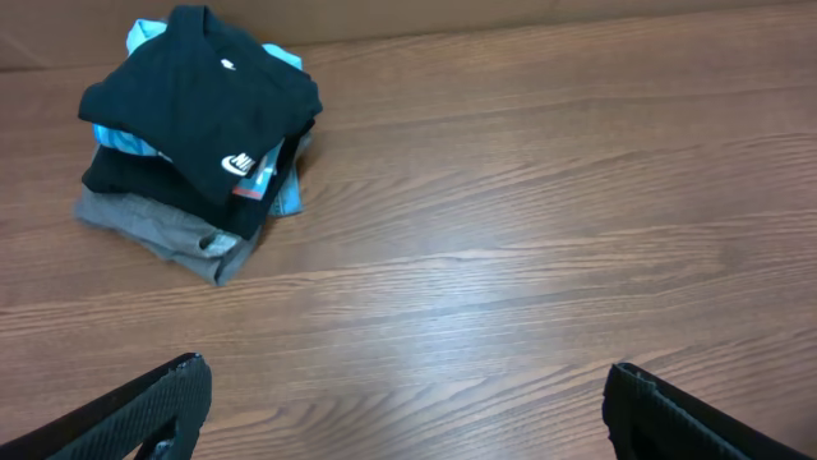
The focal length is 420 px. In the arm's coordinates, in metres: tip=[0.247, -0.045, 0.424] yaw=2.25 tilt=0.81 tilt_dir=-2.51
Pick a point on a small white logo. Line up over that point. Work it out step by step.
Small white logo: at (236, 164)
Going straight down, the gripper lands at: (389, 381)
Offset right in the image ≈ -0.159 m
Offset up in the image ≈ 0.202 m
Image right, in the arm's axes = (cos(yaw), sin(yaw)) = (cos(2.25), sin(2.25)) = (-0.628, 0.778)
Image up, in the arm's axes = (-sin(yaw), cos(yaw)) = (-0.778, -0.628)
Move = offset right × image right + offset up × image up = -0.159 × (-0.628, 0.778) + 0.202 × (-0.778, -0.628) = (-0.057, -0.251) m
Goal = tip + move = (0.247, -0.045) + (-0.057, -0.251) = (0.190, -0.296) m
Distance to move = √((-0.057)² + (-0.251)²) = 0.257 m
Lined up to begin with (within 0.02 m)? 0.257 ≥ 0.02, so no
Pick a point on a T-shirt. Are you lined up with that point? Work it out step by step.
T-shirt: at (202, 95)
Going straight down, the gripper lands at: (389, 381)
Offset right in the image ≈ -0.193 m
Offset up in the image ≈ 0.261 m
Image right, in the arm's axes = (cos(yaw), sin(yaw)) = (cos(2.25), sin(2.25)) = (-0.628, 0.778)
Image up, in the arm's axes = (-sin(yaw), cos(yaw)) = (-0.778, -0.628)
Move = offset right × image right + offset up × image up = -0.193 × (-0.628, 0.778) + 0.261 × (-0.778, -0.628) = (-0.082, -0.314) m
Goal = tip + move = (0.247, -0.045) + (-0.082, -0.314) = (0.165, -0.359) m
Distance to move = √((-0.082)² + (-0.314)²) = 0.325 m
Lined up (within 0.02 m)? 0.325 ≥ 0.02, so no
